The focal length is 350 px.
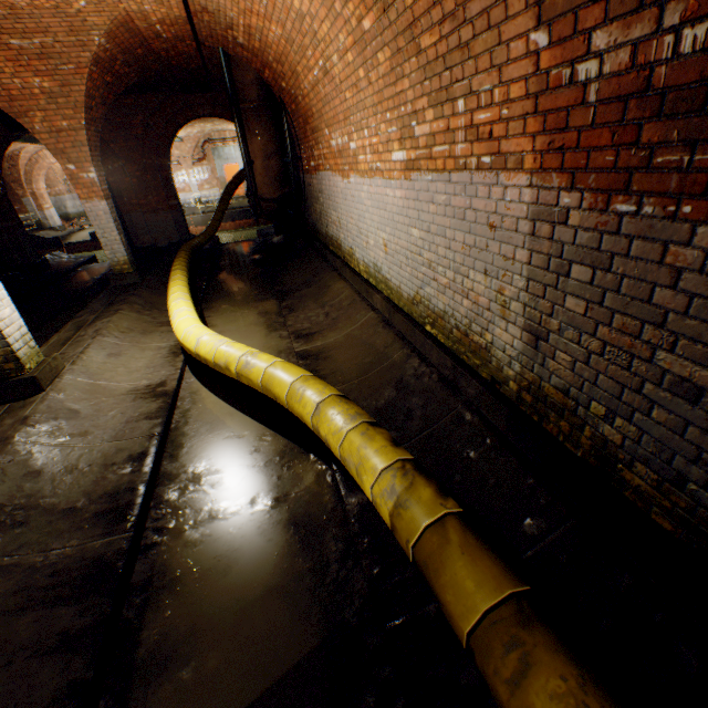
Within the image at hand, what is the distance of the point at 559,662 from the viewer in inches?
54.9

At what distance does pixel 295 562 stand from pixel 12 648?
5.66ft

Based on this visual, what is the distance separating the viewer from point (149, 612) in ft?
7.91

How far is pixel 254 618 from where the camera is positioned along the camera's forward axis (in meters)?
2.31

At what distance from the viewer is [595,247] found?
1824 millimetres

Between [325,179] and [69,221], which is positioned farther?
[69,221]

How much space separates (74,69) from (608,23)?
27.2ft

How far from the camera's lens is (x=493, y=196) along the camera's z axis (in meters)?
2.47

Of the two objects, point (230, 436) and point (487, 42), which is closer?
point (487, 42)

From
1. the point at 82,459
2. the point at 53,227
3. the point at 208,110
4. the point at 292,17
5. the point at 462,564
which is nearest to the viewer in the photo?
the point at 462,564

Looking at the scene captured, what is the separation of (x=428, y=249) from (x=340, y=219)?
3.71 metres

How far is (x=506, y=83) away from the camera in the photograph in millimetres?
2086

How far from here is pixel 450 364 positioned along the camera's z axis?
350cm

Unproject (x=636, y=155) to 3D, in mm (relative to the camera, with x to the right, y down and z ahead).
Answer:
(1219, -856, 1526)

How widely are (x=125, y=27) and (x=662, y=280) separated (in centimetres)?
837

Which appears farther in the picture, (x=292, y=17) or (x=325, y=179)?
(x=325, y=179)

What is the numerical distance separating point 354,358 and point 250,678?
130 inches

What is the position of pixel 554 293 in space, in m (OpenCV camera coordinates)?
(1.23, -0.37, 2.16)

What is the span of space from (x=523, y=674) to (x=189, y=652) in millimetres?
1945

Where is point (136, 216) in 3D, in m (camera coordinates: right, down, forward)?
(-7.34, -4.65, 11.95)

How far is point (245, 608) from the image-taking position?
2365 mm

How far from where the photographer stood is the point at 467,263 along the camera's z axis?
3.00 m

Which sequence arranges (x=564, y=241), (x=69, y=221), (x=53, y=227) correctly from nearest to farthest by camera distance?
(x=564, y=241), (x=53, y=227), (x=69, y=221)
